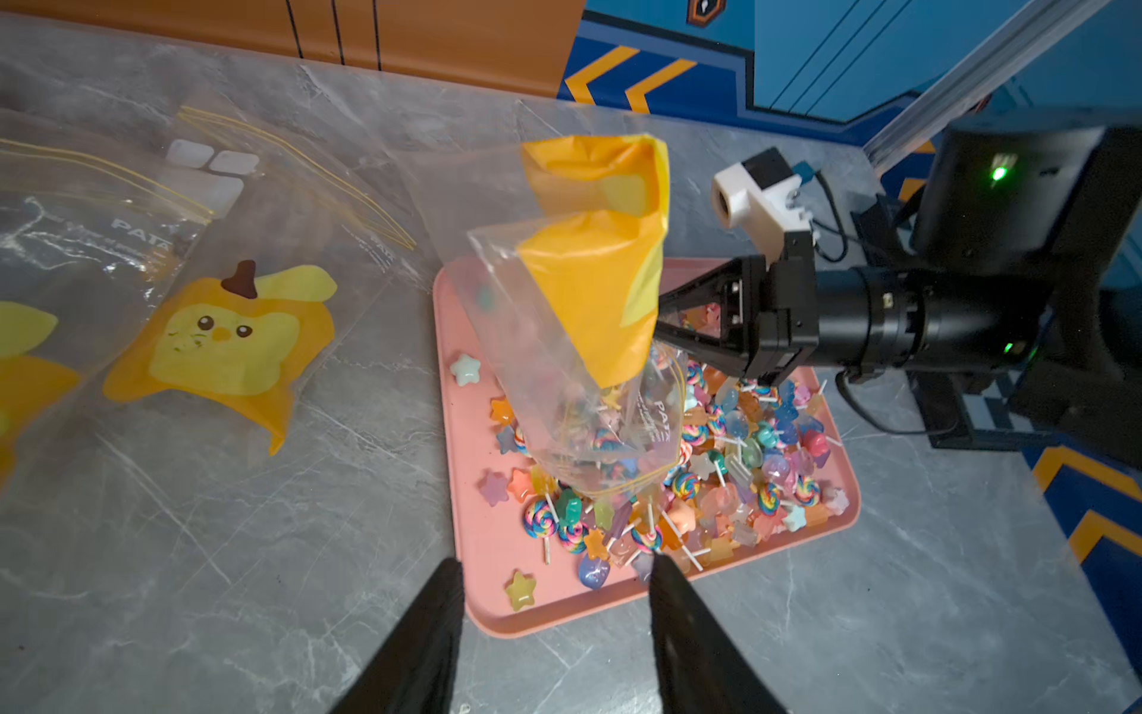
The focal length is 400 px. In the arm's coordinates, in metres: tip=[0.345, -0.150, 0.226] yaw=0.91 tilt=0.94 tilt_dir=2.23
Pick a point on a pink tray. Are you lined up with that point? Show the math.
Pink tray: at (497, 551)
Where the gripper would land, going straight down: (461, 557)
Offset right in the picture ≈ 0.024 m
Offset up in the picture ≈ 0.003 m
Picture right, in the arm's axes = (cos(yaw), sin(yaw)) = (cos(0.91), sin(0.91)) = (0.614, 0.790)
Picture up, in the arm's axes = (-sin(yaw), cos(yaw)) = (-0.790, 0.614)
Move = offset right × picture right + offset up × picture up = 0.024 × (0.614, 0.790) + 0.003 × (-0.790, 0.614) = (0.012, 0.021) m
New position = tip + move = (0.345, -0.150) + (0.012, 0.021) = (0.357, -0.129) m
Length of the move = √(0.012² + 0.021²) = 0.024 m
Lined up (within 0.02 m)? 0.024 ≥ 0.02, so no
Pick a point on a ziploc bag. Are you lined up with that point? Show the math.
Ziploc bag: at (541, 266)
Where the gripper would land, going straight down: (461, 557)
Offset right in the picture ≈ -0.008 m (measured parallel to the ground, though from here the point appears right of the landing spot)
Offset up in the picture ≈ 0.080 m
Picture right, in the arm's axes = (cos(yaw), sin(yaw)) = (cos(0.91), sin(0.91)) = (0.614, 0.790)
Picture up, in the arm's axes = (-sin(yaw), cos(yaw)) = (-0.790, 0.614)
Move = offset right × picture right + offset up × picture up = -0.008 × (0.614, 0.790) + 0.080 × (-0.790, 0.614) = (-0.068, 0.043) m
New position = tip + move = (0.345, -0.150) + (-0.068, 0.043) = (0.277, -0.107) m
Length of the move = √((-0.068)² + 0.043²) = 0.080 m
Lined up (within 0.02 m)? 0.080 ≥ 0.02, so no
